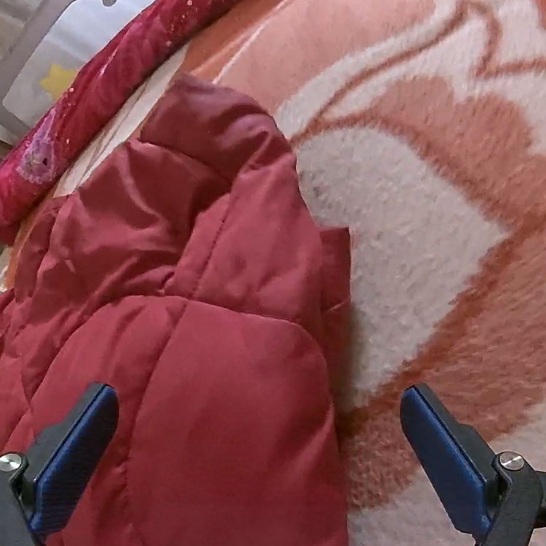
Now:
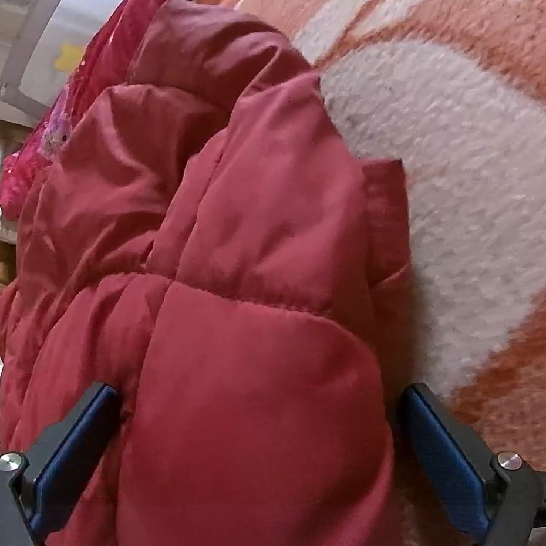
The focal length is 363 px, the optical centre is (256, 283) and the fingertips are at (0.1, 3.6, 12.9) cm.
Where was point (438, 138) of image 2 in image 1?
[378, 210]
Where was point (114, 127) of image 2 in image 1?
[132, 178]
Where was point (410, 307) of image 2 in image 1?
[349, 330]
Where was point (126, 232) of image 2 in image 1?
[145, 265]
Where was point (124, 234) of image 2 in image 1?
[143, 266]
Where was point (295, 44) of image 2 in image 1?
[278, 121]
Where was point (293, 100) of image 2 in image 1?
[279, 180]
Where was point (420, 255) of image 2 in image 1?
[357, 295]
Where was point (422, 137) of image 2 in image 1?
[367, 209]
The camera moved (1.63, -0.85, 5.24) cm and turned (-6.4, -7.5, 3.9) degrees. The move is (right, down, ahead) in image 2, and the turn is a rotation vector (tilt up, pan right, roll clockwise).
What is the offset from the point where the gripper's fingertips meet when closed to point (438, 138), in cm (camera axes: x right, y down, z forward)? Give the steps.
In image 1: (378, 210)
Lens distortion: too large to triangulate
Estimated depth ≈ 12.4 cm
Right of the camera ≈ 7.3 cm
Down from the camera ≈ -5.8 cm
Offset = (right, down, depth) - fingertips = (7.3, -5.8, 12.4) - (0.1, 3.6, 12.9) = (7.2, -9.4, -0.5) cm
Between the fingers? no
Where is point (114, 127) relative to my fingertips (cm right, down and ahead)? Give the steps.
In image 1: (132, 178)
Lens distortion: too large to triangulate
Estimated depth ≈ 16.4 cm
Right of the camera ≈ -7.3 cm
Down from the camera ≈ -8.0 cm
Offset = (right, down, depth) - fingertips = (-7.3, -8.0, 16.4) - (0.1, 3.6, 12.9) = (-7.4, -11.6, 3.5) cm
Between the fingers? no
